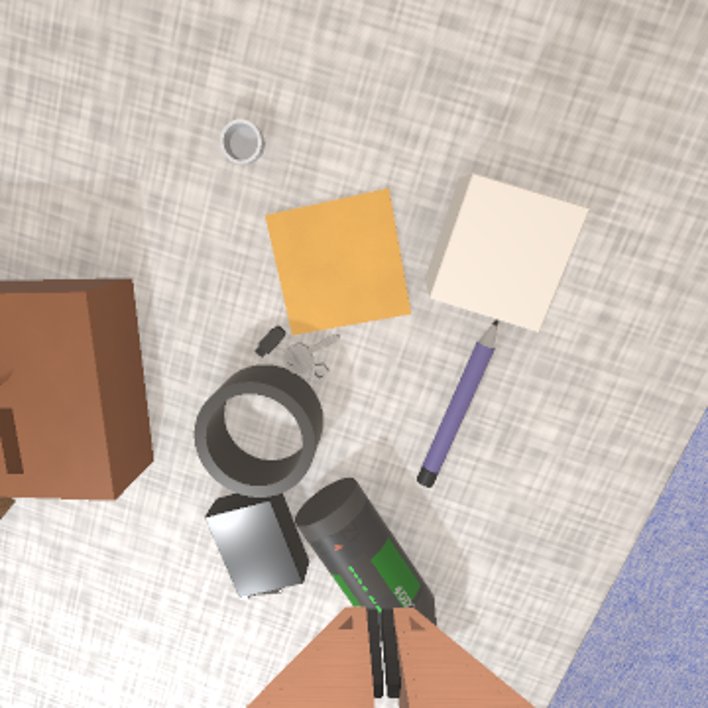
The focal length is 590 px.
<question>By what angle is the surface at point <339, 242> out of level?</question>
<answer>Approx. 0°.</answer>
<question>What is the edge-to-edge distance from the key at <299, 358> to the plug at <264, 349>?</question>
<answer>Approx. 0.8 cm.</answer>
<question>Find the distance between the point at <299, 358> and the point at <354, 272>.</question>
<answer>Approx. 8.3 cm.</answer>
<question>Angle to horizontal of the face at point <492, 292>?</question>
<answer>Approx. 0°.</answer>
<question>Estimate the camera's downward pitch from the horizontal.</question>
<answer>Approx. 74°.</answer>
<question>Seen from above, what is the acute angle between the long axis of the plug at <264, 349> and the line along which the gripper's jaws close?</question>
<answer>Approx. 47°.</answer>
